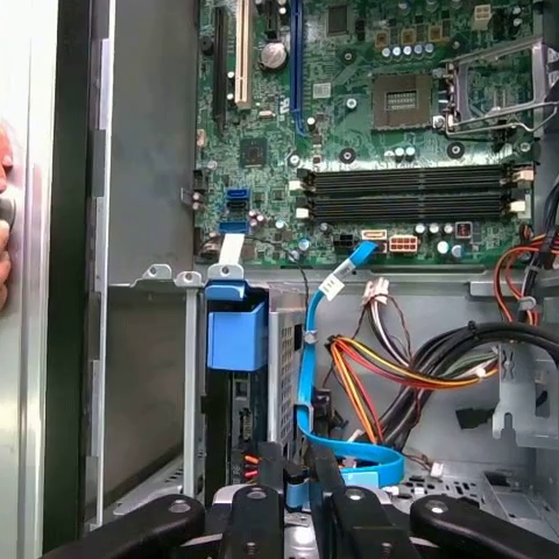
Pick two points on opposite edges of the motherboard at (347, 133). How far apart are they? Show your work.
Physical span ~ 24.3 cm
Edge pixels: (197, 133), (536, 133)
Apparent span = 536 - 197 = 339 px
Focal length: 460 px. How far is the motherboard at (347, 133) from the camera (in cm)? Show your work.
Depth = focal length * physical span / apparent span = 460 * 24.3 / 339 = 33.0 cm
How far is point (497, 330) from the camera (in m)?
0.266
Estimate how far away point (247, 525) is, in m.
0.093
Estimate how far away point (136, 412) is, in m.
0.282
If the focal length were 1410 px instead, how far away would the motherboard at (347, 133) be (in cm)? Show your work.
Depth = focal length * physical span / apparent span = 1410 * 24.3 / 339 = 101.1 cm
